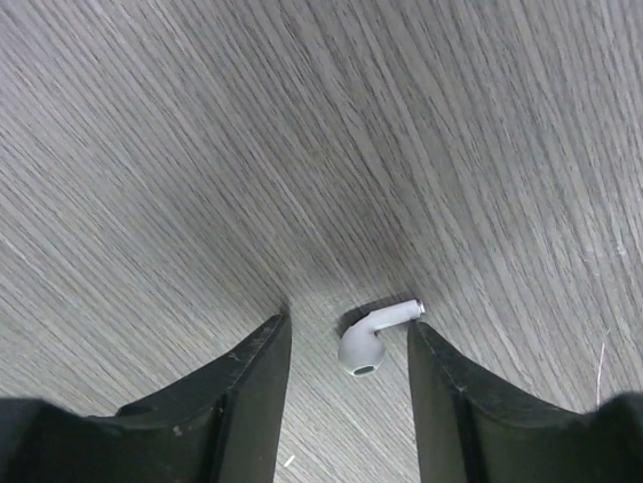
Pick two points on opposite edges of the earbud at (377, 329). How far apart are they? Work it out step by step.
Physical span: about 2.8 cm
Endpoints: (345, 369), (399, 303)
Span in the image = sqrt((399 - 345)^2 + (369 - 303)^2) = 85 px
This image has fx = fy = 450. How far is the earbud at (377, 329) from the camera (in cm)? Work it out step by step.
Depth = focal length * physical span / span in the image = 450 * 2.8 / 85 = 14.8 cm
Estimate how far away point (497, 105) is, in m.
0.122
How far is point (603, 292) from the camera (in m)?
0.155
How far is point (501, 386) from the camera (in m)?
0.090
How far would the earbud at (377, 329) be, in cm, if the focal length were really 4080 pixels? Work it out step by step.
Depth = focal length * physical span / span in the image = 4080 * 2.8 / 85 = 134.4 cm
